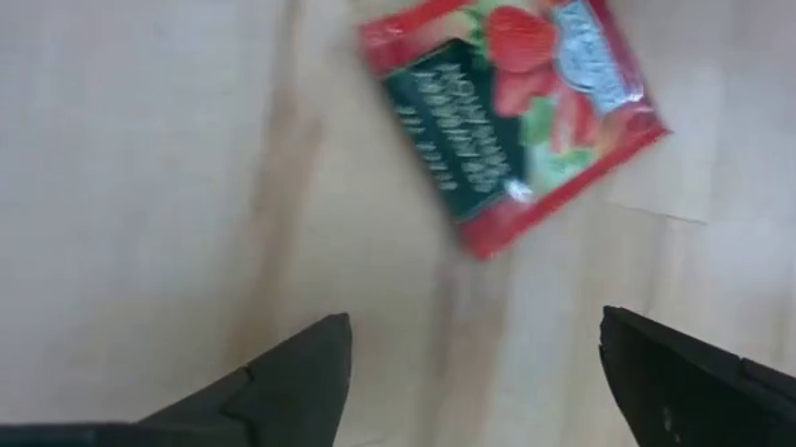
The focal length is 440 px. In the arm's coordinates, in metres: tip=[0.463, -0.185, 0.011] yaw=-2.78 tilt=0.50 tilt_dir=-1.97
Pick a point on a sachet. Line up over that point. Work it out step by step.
Sachet: pixel (509, 113)
Spot straight below the gripper: (456, 315)
Offset right in the picture ≈ 0.014 m
Offset up in the picture ≈ 0.056 m
Picture right, in the arm's axes = (cos(yaw), sin(yaw)) = (cos(-2.78), sin(-2.78)) = (-0.935, -0.354)
Picture up, in the arm's axes = (-sin(yaw), cos(yaw)) = (0.354, -0.935)
Move = offset right × picture right + offset up × picture up = 0.014 × (-0.935, -0.354) + 0.056 × (0.354, -0.935) = (0.007, -0.057) m
Target = tip + move = (0.463, -0.185) + (0.007, -0.057) = (0.470, -0.242) m
Distance to move = √(0.007² + (-0.057)²) = 0.057 m
Lined up before the move (within 0.02 m)? 0.057 ≥ 0.02, so no
